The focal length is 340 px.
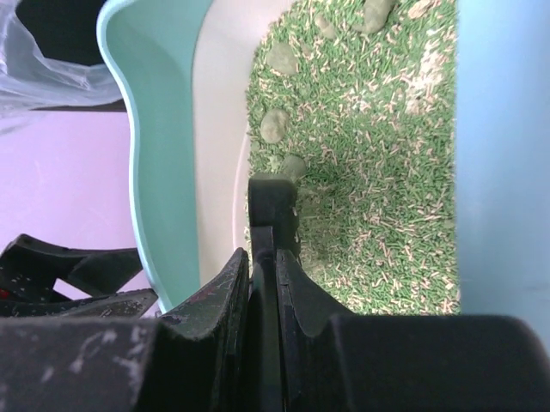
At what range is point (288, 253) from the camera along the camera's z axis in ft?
0.447

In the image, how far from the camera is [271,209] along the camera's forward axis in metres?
0.183

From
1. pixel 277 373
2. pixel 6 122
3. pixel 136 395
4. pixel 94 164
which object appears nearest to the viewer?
pixel 136 395

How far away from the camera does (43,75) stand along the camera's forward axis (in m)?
0.246

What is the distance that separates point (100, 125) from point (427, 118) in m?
0.655

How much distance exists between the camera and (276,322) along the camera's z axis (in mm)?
107

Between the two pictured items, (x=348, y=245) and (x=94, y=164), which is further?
(x=94, y=164)

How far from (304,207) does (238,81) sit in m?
0.151

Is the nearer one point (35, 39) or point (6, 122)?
point (35, 39)

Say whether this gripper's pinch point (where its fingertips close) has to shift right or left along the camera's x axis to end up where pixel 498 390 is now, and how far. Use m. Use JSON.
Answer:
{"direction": "right", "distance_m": 0.024}

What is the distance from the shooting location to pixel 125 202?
72.1 centimetres

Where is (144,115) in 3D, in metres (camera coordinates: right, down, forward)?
(-0.108, -0.078, 0.280)

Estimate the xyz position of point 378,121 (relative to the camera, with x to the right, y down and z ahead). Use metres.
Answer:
(0.080, -0.068, 0.260)

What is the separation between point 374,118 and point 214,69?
0.167 m

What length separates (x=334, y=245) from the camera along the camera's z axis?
0.281m

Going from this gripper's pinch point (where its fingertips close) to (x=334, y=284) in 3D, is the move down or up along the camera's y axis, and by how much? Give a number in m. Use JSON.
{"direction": "down", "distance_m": 0.044}

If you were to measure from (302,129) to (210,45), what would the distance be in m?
0.118

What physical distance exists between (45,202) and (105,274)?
0.410 m

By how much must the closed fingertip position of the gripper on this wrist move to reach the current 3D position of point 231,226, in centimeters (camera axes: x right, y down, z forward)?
(-4.3, -0.2, 21.3)

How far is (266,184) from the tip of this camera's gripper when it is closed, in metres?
0.052

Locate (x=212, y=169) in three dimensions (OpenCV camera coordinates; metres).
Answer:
(-0.064, -0.041, 0.346)

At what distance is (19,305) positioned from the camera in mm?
246

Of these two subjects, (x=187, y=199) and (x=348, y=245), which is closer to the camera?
(x=348, y=245)

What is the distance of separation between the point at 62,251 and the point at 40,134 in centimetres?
42.3

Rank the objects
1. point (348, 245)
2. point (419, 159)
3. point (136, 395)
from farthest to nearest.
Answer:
point (348, 245)
point (419, 159)
point (136, 395)

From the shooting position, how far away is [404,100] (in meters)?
0.242

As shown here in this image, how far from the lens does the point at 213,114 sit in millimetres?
341
